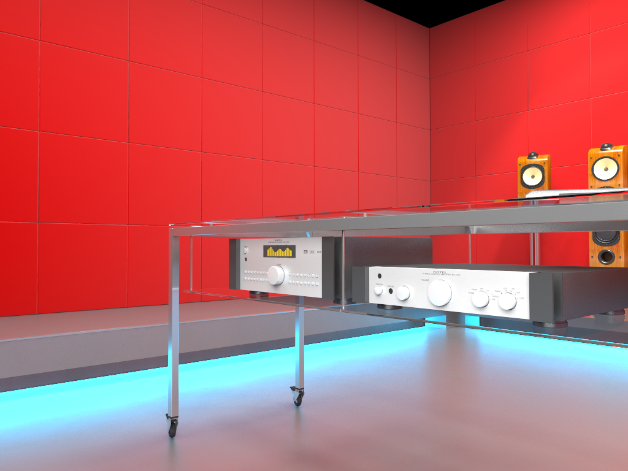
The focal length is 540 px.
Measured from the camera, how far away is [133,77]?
3.33 m

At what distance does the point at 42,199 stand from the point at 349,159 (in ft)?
7.95

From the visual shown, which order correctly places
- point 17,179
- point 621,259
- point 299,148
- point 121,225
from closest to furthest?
point 17,179 < point 121,225 < point 621,259 < point 299,148

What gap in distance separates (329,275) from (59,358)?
1579mm

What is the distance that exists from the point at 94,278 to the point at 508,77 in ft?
12.1

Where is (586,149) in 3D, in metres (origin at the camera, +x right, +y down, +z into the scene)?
(2.09, -0.66, 4.18)

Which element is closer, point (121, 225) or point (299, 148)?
point (121, 225)

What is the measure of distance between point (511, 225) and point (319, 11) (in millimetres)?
3460

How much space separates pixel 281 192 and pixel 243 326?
145 cm

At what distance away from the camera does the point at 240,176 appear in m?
3.84

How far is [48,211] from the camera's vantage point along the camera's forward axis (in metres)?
3.01

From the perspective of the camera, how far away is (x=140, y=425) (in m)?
1.88

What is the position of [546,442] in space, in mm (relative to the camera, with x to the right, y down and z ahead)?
(730, 650, 1707)

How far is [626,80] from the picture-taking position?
3.97 meters

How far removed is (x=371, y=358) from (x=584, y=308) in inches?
85.0

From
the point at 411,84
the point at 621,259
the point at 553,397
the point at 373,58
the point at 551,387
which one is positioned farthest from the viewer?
the point at 411,84

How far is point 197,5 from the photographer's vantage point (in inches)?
143

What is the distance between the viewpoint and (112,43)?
10.7 feet

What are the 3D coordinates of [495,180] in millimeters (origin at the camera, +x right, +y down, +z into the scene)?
(1589, -480, 4753)

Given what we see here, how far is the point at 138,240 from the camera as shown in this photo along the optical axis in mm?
3338

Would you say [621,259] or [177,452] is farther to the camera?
[621,259]

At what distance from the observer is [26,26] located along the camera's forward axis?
2.95 metres

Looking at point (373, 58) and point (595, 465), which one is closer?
point (595, 465)
